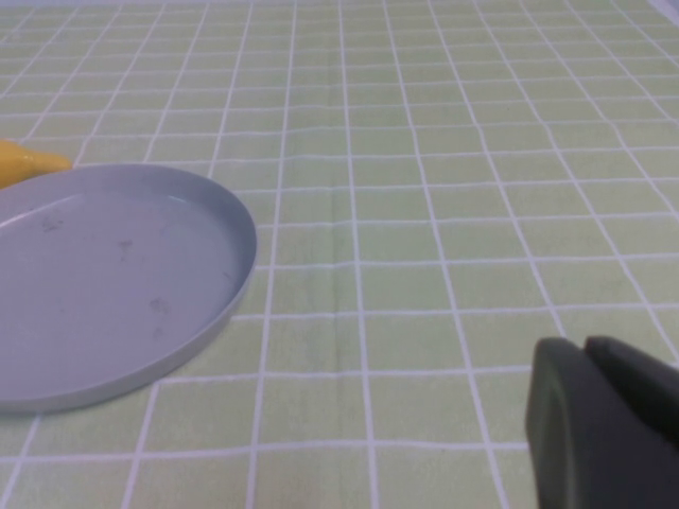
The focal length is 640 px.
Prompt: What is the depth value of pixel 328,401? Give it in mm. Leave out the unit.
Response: 300

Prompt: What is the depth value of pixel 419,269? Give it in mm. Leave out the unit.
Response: 377

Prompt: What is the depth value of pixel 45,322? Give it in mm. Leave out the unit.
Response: 342

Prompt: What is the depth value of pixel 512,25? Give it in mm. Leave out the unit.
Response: 715

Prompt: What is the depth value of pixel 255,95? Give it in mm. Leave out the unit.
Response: 582

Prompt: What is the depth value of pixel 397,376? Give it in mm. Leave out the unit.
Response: 311

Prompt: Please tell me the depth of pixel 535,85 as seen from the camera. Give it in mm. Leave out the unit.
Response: 584

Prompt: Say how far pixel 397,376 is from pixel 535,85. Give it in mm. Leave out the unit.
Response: 380

